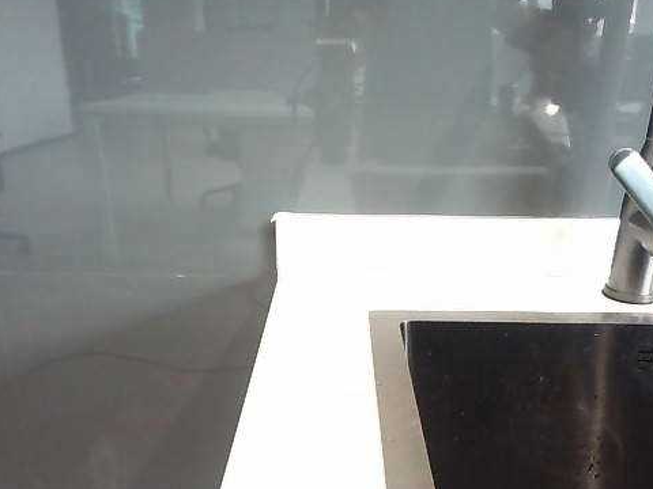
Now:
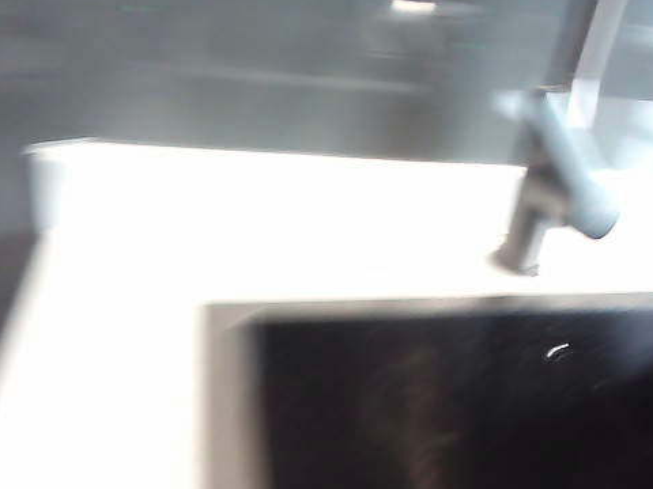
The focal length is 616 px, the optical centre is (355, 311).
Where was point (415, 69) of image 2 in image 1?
[540, 148]
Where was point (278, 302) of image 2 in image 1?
[429, 315]
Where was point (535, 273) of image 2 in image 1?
[652, 300]
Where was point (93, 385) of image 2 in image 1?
[307, 353]
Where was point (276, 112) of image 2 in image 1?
[431, 186]
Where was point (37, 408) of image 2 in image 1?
[276, 362]
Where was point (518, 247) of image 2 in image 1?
[631, 279]
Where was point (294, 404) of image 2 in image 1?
[440, 391]
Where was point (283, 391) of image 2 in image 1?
[432, 380]
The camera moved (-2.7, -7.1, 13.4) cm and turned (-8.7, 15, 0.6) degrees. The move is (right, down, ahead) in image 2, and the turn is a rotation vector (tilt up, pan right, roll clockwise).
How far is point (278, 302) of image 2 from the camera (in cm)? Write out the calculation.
Same point in image 1: (429, 315)
Lens distortion: small
Corrected for the turn = (429, 315) rotated by (8.7, -15, -0.6) degrees = (266, 220)
Parallax in y = 220 - 302 = -82 px
Pixels from centre = 220 - 311 = -91 px
Depth = (focal length × move down - pixels from centre × move ahead) / parallax = (616 × (-7.1) - (-91) × 13.4) / (-82) = (-4373.6 - (-1219.4)) / (-82) = -3154.2 / (-82) = 38.5 cm
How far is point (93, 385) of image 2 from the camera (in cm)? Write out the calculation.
Same point in image 1: (307, 353)
Lens distortion: small
Corrected for the turn = (307, 353) rotated by (8.7, -15, -0.6) degrees = (137, 260)
Parallax in y = 260 - 385 = -125 px
Pixels from centre = 260 - 311 = -51 px
Depth = (focal length × move down - pixels from centre × move ahead) / parallax = (616 × (-7.1) - (-51) × 13.4) / (-125) = (-4373.6 - (-683.4)) / (-125) = -3690.2 / (-125) = 29.5 cm
